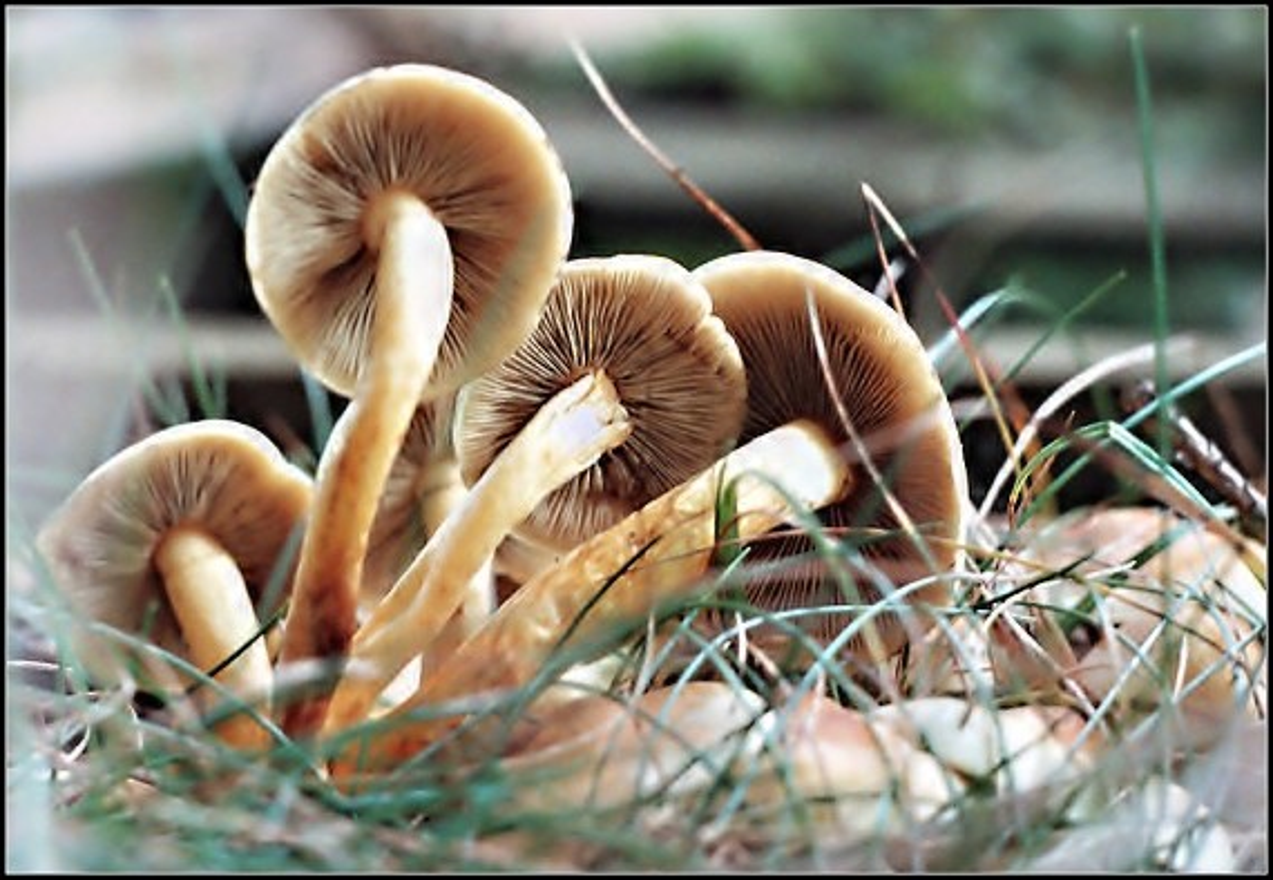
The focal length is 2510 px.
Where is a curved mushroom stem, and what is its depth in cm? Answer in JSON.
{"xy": [369, 438], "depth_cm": 28.7}
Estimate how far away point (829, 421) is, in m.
0.322
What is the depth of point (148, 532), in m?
0.332
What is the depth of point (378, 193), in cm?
30.8
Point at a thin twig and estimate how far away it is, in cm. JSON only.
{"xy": [659, 155], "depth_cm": 33.3}
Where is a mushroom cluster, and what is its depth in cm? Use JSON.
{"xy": [519, 438], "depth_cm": 30.5}
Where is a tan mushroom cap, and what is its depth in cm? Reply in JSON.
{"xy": [874, 412], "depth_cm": 31.6}
